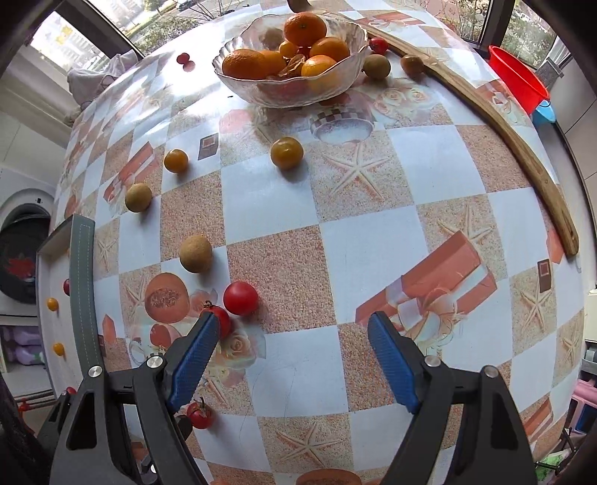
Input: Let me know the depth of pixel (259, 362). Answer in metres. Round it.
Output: Roughly 0.14 m.
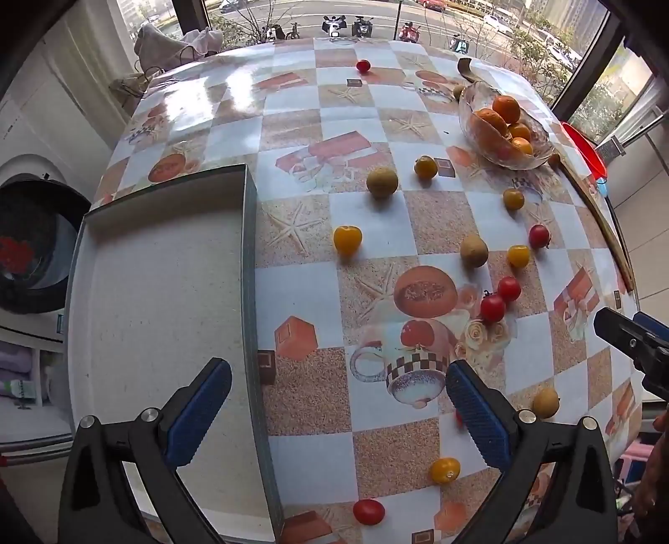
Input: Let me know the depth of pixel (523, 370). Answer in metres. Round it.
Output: Roughly 0.17 m.
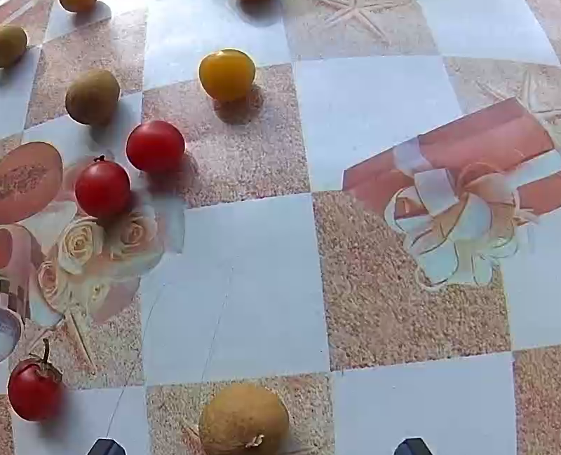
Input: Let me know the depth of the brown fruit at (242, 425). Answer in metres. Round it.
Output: Roughly 0.11 m.
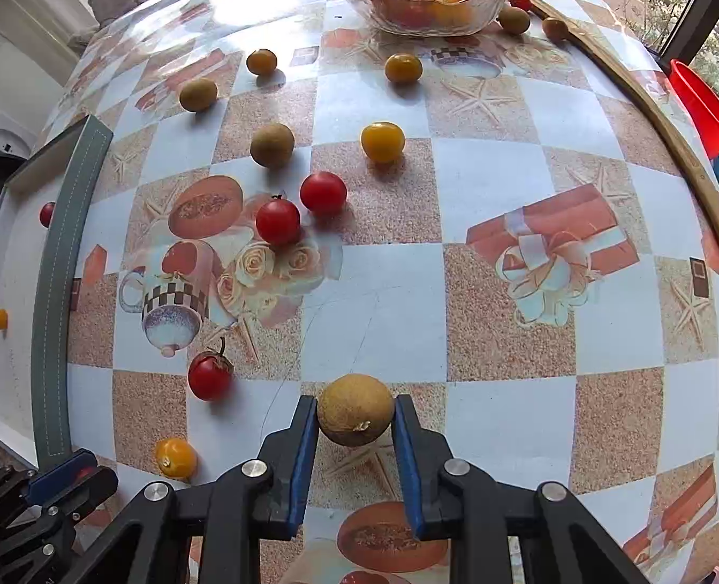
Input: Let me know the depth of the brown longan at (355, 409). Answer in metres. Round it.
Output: Roughly 0.10 m.
